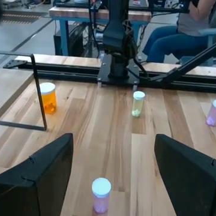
Q1. Which direction and how far sideways to align the fingertips with the medicine bottles seen at 48,98 (millimeters)? Answer in a sentence.
A1. The left-right offset of the medicine bottles seen at 48,98 with respect to the end effector is 134 millimetres left.

